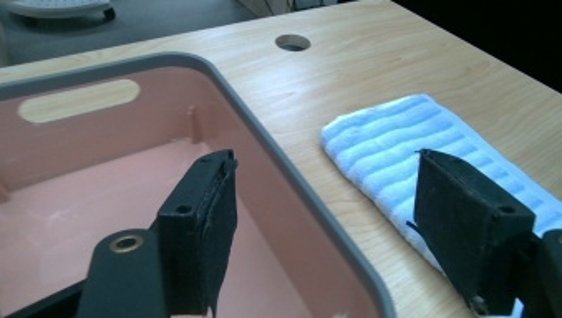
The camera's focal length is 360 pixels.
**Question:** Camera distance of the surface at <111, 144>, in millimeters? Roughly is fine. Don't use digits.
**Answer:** Three hundred eleven millimetres.

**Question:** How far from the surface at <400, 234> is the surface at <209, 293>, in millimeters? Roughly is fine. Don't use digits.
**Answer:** Two hundred thirty-eight millimetres.

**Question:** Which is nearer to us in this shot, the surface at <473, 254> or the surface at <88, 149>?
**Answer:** The surface at <473, 254>.

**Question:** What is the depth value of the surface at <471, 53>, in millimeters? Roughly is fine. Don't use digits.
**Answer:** Five hundred ten millimetres.

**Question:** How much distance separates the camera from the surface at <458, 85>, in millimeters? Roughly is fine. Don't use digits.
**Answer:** Four hundred forty-eight millimetres.

